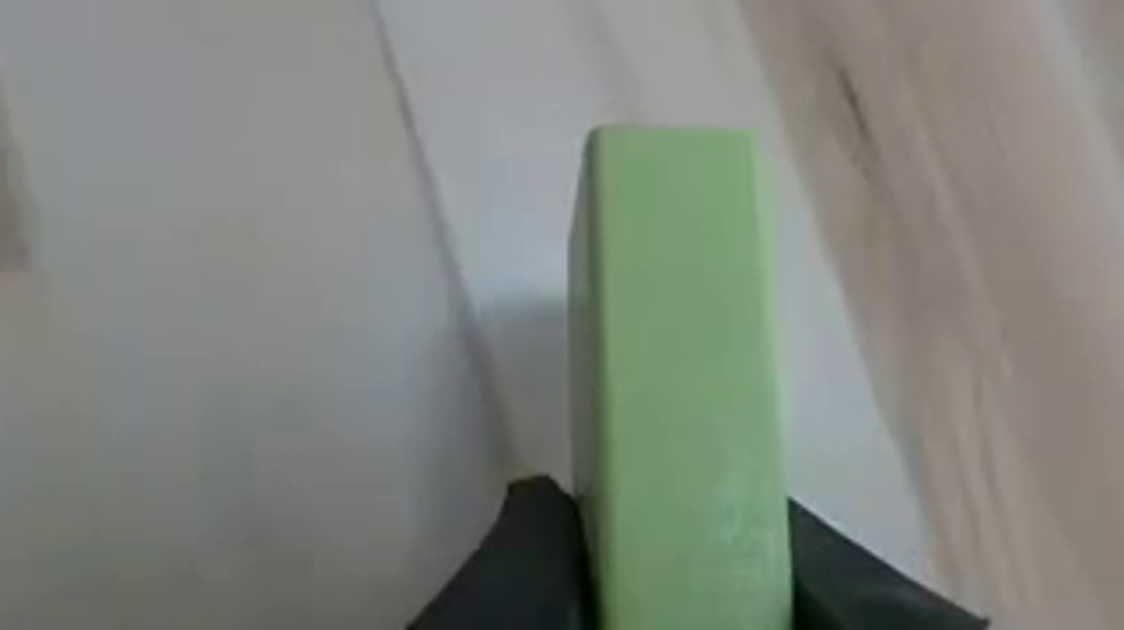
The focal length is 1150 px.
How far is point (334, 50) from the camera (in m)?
0.134
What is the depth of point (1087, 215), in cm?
14.6
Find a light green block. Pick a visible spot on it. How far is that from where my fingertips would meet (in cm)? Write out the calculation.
Where the fingertips would meet: at (661, 544), depth ≈ 10.9 cm
Light green block: at (681, 414), depth ≈ 9.0 cm
Forward = object depth - fingertip depth = 9.0 - 10.9 = -1.9 cm
Right of the fingertips ≈ 0.0 cm
Down from the fingertips ≈ -1.3 cm
Total distance = √(forward² + right² + down²) = √((-1.9)² + 0.0² + (-1.3)²) = 2.3 cm
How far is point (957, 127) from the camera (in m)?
0.146
